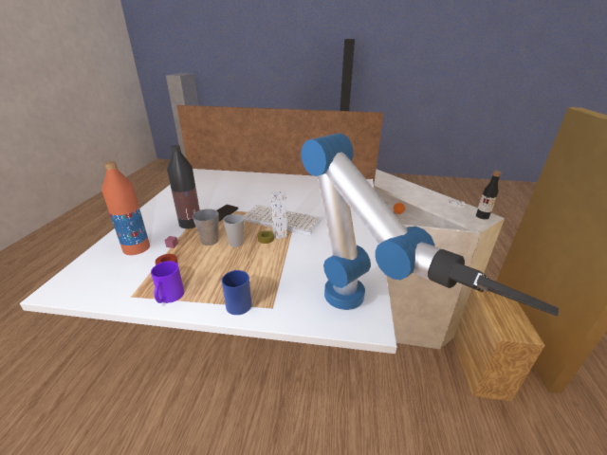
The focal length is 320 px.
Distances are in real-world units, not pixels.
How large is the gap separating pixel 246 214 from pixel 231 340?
929 millimetres

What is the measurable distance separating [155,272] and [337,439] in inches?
44.26

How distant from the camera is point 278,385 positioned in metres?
1.627

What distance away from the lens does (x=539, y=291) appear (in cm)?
173.6

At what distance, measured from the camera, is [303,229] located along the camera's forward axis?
1.204 metres

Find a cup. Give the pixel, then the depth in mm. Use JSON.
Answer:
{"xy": [207, 227], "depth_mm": 1083}

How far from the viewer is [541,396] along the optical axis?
1589mm

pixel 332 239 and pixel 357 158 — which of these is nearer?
pixel 332 239

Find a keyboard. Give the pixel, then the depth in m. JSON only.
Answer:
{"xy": [293, 220], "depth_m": 1.262}

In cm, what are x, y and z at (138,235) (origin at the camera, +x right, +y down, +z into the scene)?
(-55.0, 2.7, 106.0)

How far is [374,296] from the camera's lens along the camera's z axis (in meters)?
0.918

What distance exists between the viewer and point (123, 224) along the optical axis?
101.6 cm

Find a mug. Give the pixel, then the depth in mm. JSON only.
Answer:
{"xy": [238, 295], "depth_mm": 814}

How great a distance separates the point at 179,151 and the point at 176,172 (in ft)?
0.243

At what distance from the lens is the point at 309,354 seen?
1.785 meters

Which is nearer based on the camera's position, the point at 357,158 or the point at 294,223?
the point at 294,223

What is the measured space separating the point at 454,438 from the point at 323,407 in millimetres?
594

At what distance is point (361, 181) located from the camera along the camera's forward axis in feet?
2.334

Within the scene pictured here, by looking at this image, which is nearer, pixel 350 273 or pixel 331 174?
pixel 331 174

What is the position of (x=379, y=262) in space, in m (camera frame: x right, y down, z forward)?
(0.164, 0.075, 0.683)
